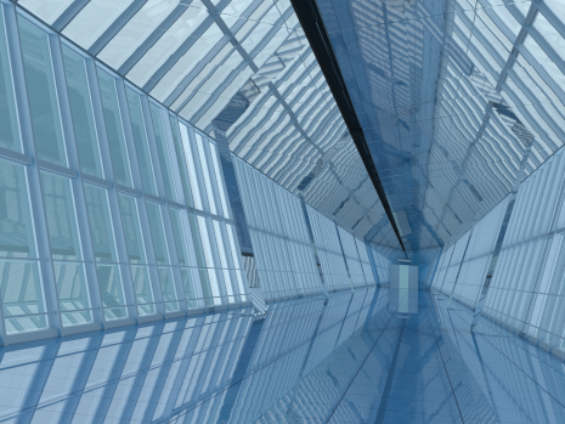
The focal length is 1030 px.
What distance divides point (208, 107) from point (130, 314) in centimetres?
541

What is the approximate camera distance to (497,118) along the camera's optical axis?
65.9ft

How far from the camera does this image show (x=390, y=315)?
103 ft

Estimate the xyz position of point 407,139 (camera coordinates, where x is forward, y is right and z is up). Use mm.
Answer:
(21423, 2546, 1494)

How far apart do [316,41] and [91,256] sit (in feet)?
18.9

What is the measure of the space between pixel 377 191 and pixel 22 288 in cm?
1152

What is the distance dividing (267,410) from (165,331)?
8442 mm

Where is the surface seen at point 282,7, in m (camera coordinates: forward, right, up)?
(10.41, 0.01, 2.05)

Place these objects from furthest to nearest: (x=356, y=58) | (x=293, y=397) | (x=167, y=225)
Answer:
(x=167, y=225) → (x=356, y=58) → (x=293, y=397)

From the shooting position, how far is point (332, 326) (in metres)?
22.5

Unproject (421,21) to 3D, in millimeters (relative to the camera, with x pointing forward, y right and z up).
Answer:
(11380, 1550, 2081)

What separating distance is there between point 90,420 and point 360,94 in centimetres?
898

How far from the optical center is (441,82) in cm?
1536

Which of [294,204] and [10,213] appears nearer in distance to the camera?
[10,213]

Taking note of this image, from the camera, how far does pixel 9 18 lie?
14627mm

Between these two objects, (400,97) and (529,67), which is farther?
(400,97)

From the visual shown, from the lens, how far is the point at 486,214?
4290cm

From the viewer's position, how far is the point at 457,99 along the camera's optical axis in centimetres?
1713

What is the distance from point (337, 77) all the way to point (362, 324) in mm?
10314

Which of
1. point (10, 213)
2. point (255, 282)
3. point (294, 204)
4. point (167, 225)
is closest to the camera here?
point (167, 225)

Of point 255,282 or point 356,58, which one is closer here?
point 356,58

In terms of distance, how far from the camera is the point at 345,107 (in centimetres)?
1758

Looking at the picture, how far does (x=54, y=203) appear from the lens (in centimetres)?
3186
